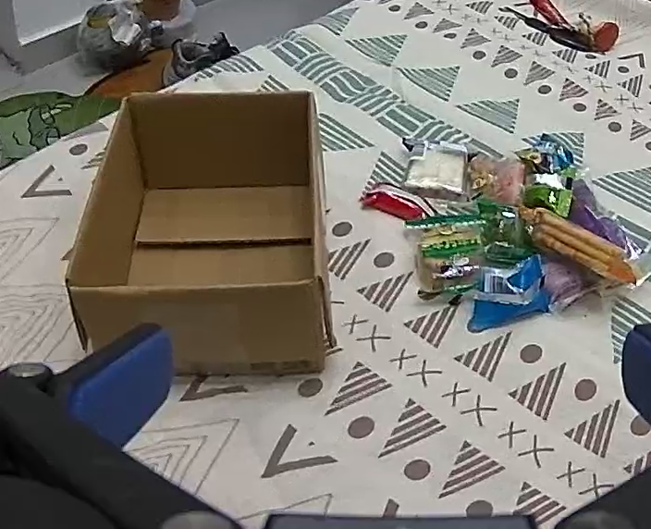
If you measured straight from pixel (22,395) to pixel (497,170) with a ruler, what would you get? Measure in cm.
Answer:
My estimate is 54.4 centimeters.
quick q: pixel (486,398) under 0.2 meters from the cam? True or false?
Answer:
false
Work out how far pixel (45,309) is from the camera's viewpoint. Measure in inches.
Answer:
Roughly 18.9 inches from the viewpoint.
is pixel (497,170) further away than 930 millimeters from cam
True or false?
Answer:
false
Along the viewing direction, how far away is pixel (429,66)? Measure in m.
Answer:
I'd estimate 0.733 meters.
